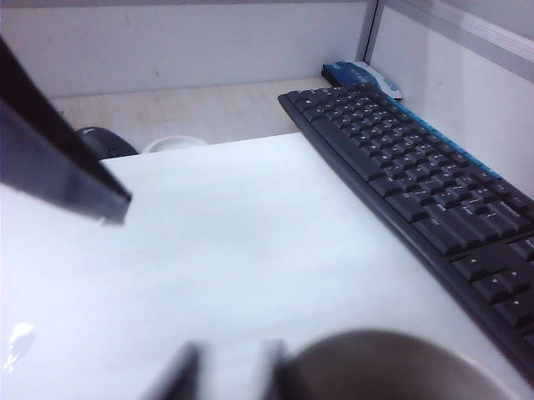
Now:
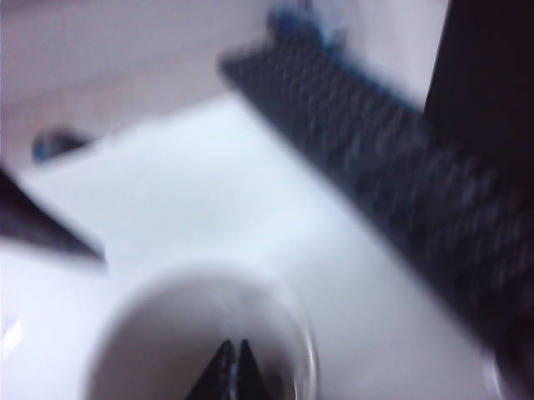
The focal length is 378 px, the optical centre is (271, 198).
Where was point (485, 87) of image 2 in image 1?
out of view
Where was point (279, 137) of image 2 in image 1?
[342, 178]
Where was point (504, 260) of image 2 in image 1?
out of view
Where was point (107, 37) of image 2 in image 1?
[163, 50]
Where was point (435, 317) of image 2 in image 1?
out of view
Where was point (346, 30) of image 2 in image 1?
[400, 88]
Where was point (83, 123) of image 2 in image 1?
[124, 130]
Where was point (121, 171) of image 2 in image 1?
[170, 185]
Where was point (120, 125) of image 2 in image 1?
[163, 138]
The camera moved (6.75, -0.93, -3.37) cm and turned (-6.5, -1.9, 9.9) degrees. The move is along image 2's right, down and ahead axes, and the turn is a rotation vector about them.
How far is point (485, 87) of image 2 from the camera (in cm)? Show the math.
Match in image 1: out of view, so can't triangulate
Depth by eye ≈ 21.9 cm
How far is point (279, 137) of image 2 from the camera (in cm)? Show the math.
Match in image 1: (342, 178)
Lens distortion: small
Corrected for the turn = (342, 178) rotated by (6.5, 1.9, -9.9) degrees = (348, 121)
Shift in x = 348 - 279 = 69 px
Pixels from centre = 348 - 271 = 77 px
Depth = (focal length × move right - pixels from centre × move ahead) / shift = (378 × 6.75 - 77 × (-3.37)) / 69 = (2551.5 - (-259.49)) / 69 = 2810.99 / 69 = 40.7 cm
